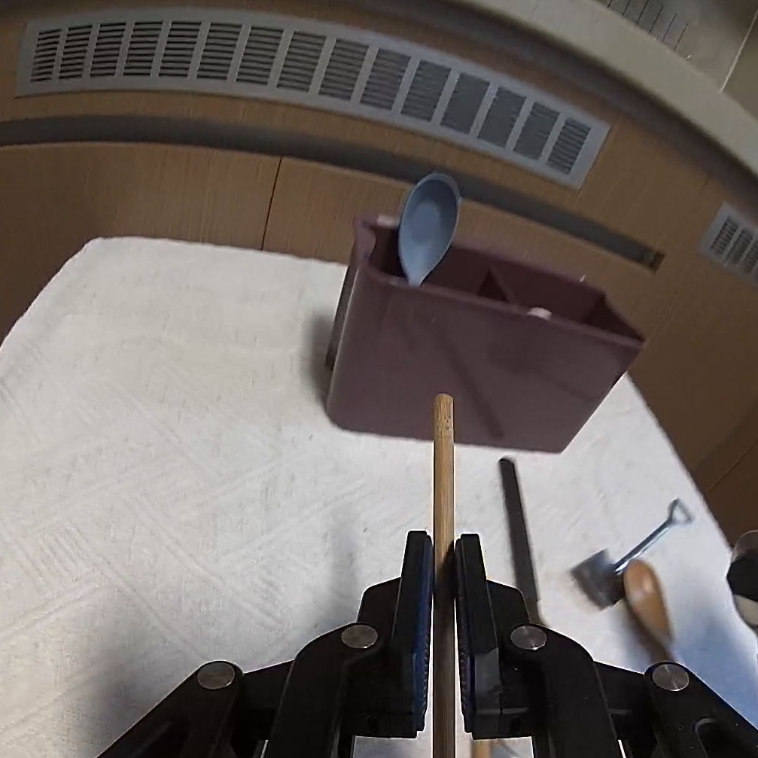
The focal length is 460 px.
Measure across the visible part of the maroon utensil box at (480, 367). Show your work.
True span ≈ 12.7 cm
Edge pixels: (465, 442), (504, 257)
Apparent span = √((504 − 465)² + (442 − 257)²) = 189 px
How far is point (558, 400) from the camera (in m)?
0.29
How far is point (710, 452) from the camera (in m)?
0.83
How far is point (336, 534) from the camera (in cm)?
22.2
